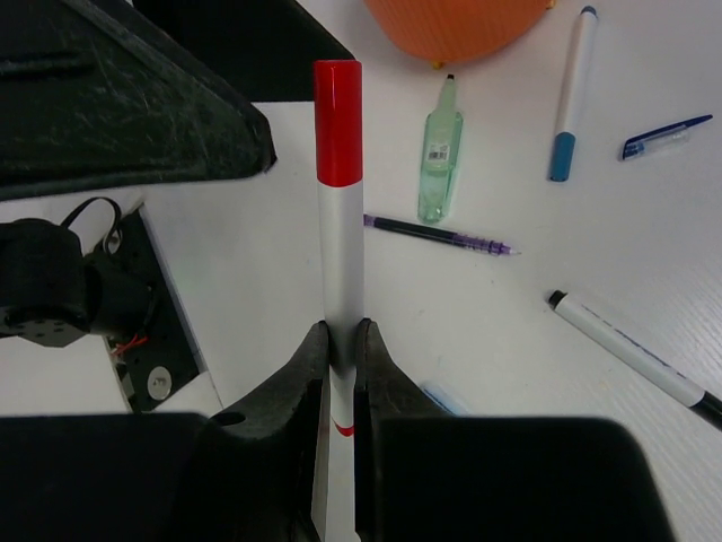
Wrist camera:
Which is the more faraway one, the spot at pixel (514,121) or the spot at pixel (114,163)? The spot at pixel (514,121).
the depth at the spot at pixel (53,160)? ~3.7 inches.
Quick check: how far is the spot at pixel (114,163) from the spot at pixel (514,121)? ~11.2 inches.
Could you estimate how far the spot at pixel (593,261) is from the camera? ~10.8 inches.
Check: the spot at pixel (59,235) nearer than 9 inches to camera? No.
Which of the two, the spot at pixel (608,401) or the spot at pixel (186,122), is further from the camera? The spot at pixel (608,401).
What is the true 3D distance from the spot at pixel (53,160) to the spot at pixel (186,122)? ~1.3 inches.
